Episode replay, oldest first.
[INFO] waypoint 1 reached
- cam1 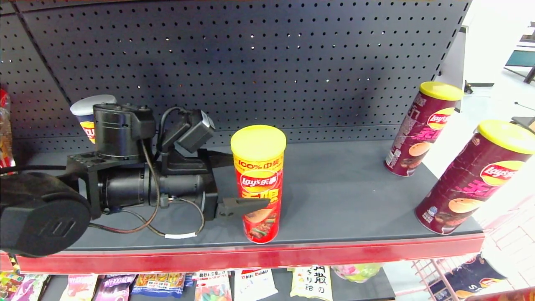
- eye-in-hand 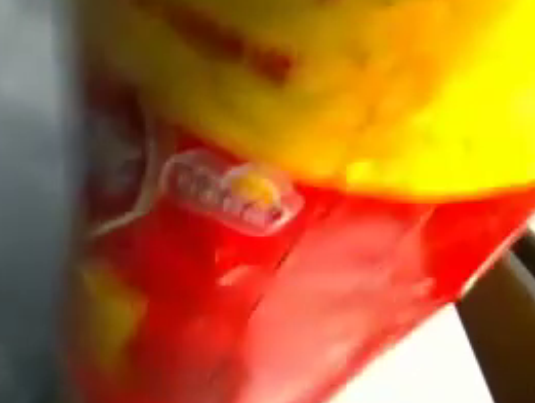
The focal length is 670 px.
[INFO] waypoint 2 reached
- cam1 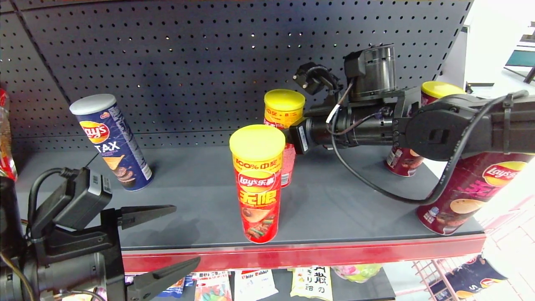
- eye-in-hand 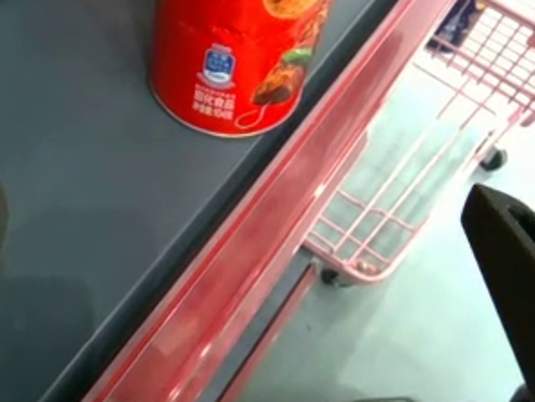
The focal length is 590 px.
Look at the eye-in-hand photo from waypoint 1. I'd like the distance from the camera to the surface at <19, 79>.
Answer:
0.271 meters
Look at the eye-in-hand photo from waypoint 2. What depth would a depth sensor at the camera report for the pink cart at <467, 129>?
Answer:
1.530 meters
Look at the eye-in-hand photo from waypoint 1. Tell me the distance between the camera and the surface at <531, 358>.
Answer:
0.103 meters
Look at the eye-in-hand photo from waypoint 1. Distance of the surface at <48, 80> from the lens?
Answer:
0.273 meters
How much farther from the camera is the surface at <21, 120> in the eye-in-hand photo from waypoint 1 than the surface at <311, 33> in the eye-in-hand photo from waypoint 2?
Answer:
0.041 meters
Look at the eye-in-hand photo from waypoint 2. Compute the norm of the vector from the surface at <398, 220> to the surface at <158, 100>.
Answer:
1.136 meters
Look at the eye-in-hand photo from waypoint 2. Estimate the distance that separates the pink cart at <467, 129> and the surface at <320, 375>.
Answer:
0.735 meters
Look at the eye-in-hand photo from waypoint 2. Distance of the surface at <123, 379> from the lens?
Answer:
0.187 meters
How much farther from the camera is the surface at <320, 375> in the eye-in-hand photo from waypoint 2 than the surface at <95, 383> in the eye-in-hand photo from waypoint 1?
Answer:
1.051 meters
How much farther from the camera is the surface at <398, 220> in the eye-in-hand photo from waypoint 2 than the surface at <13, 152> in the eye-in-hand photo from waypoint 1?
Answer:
1.080 meters
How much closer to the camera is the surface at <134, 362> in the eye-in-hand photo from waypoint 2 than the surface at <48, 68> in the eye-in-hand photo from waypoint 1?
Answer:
0.088 meters
